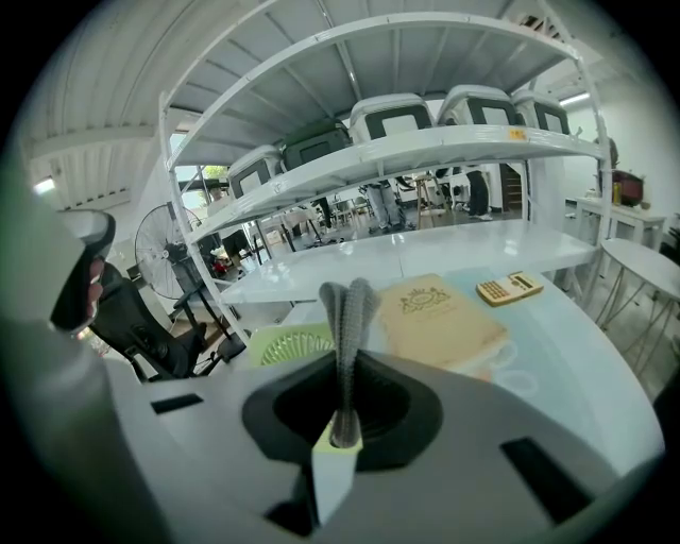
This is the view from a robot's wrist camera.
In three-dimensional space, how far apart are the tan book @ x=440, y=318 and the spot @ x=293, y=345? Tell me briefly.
Roughly 217 millimetres in a straight line.
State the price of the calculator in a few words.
Can't tell from the photo.
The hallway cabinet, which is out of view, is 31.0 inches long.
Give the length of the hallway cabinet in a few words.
31.0 inches
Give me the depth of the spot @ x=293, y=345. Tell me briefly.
Roughly 146 millimetres from the viewpoint.
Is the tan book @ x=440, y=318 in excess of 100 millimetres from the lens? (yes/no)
yes
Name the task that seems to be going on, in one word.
Manipulation
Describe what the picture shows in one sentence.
A fisheye view from a gripper shows a pale table with a tan book, a yellowish calculator and a green basket, with a white shelf of bins above and a large fan to the left.
